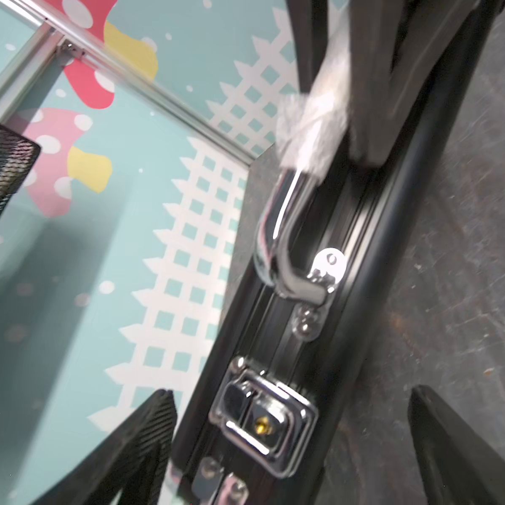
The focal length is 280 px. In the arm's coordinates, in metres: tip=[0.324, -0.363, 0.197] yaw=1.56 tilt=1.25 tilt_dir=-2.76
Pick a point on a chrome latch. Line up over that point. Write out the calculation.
Chrome latch: pixel (262, 422)
Spot straight below the gripper: (345, 410)
Offset right in the image ≈ -0.023 m
Offset up in the image ≈ -0.003 m
Image right, in the arm's axes = (cos(yaw), sin(yaw)) = (cos(1.56), sin(1.56)) = (0.011, 1.000)
Image up, in the arm's axes = (-sin(yaw), cos(yaw)) = (-1.000, 0.011)
Move = offset right × image right + offset up × image up = -0.023 × (0.011, 1.000) + (-0.003) × (-1.000, 0.011) = (0.003, -0.023) m
New position = tip + move = (0.324, -0.363) + (0.003, -0.023) = (0.327, -0.386) m
Distance to move = √(0.003² + (-0.023)²) = 0.023 m
Lined up before moving (within 0.02 m)? 0.023 ≥ 0.02, so no
